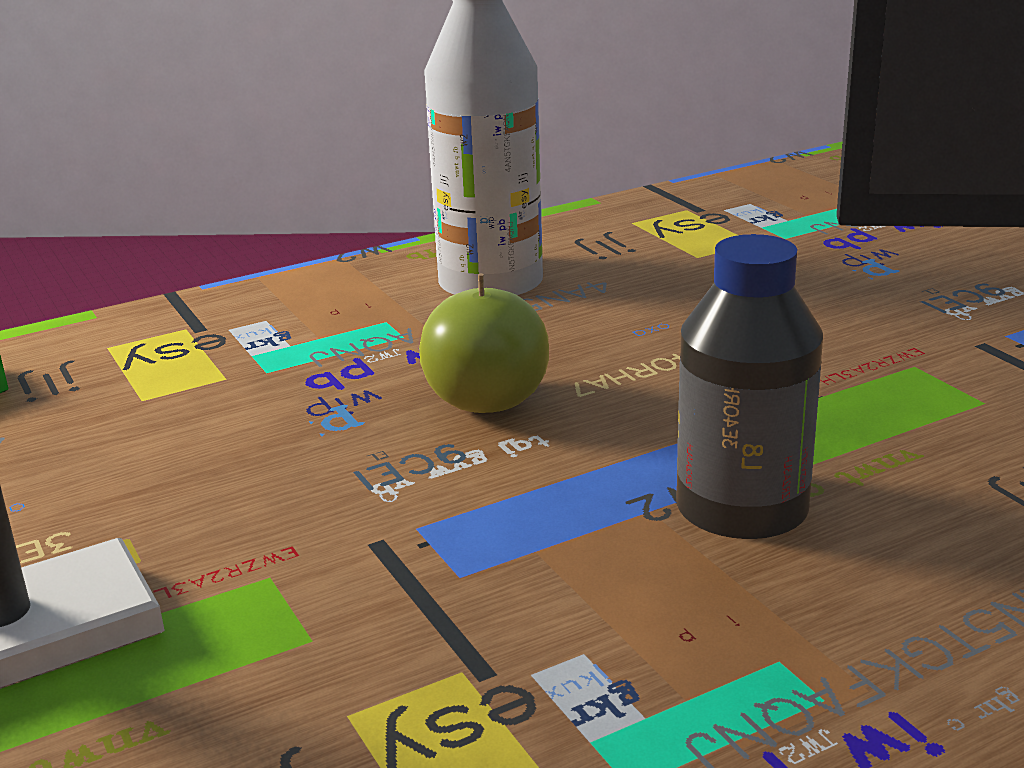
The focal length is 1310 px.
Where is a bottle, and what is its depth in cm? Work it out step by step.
Pixel: (748, 394)
Edges: (739, 538), (758, 234)
Span in the image = √((758 - 739)² + (538 - 234)²) = 305 px
True span ≈ 11.8 cm
Distance = focal length × true span / span in the image = 1310 × 11.8 / 305 = 50.7 cm
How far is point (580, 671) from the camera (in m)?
0.445
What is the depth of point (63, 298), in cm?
274.5
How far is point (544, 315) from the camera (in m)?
0.705
